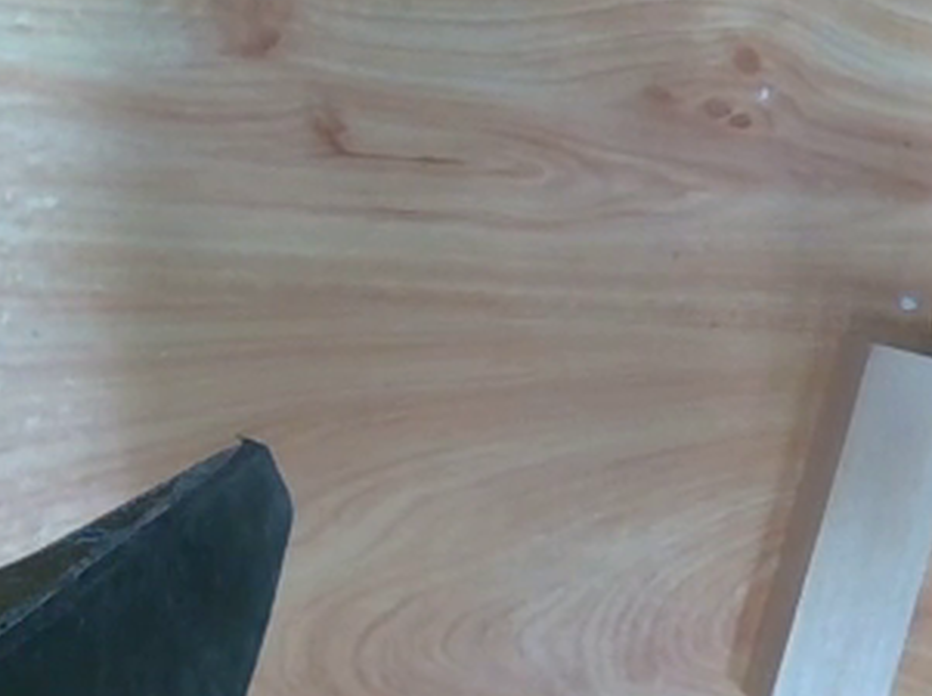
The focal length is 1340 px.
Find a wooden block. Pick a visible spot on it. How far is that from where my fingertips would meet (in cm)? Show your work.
Where the fingertips would meet: at (655, 485), depth ≈ 14.9 cm
Wooden block: at (831, 641), depth ≈ 26.0 cm
Forward = object depth - fingertip depth = 26.0 - 14.9 = 11.1 cm
Right of the fingertips ≈ 3.3 cm
Down from the fingertips ≈ 4.3 cm
Straight-line distance = sqrt(forward^2 + right^2 + down^2) = sqrt(11.1^2 + 3.3^2 + 4.3^2) = 12.4 cm
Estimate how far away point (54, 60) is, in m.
0.218
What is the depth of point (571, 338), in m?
0.250
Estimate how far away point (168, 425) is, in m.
0.229
